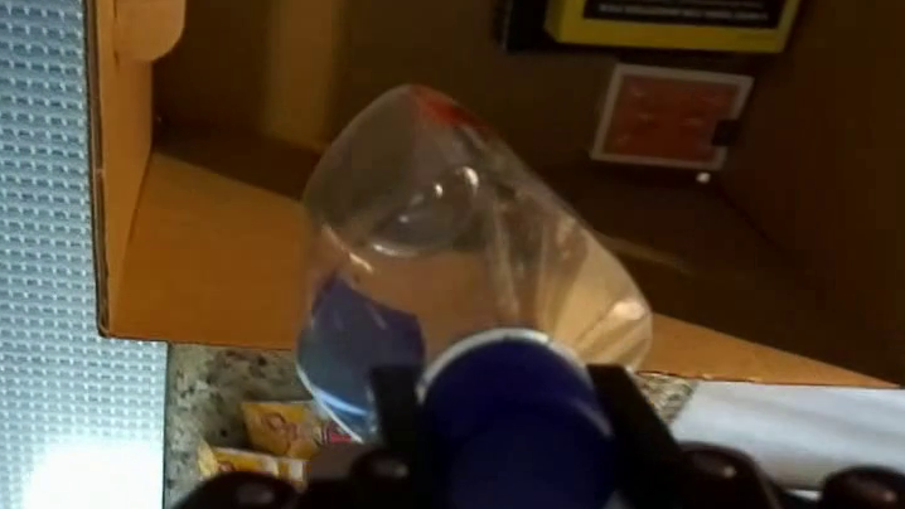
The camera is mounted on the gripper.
### If a crop mistakenly cut the red card pack out of the photo, which half was kept, right or left?
Left.

### To push the red card pack aside, should the gripper travel along the left or right part of the frame?
Right.

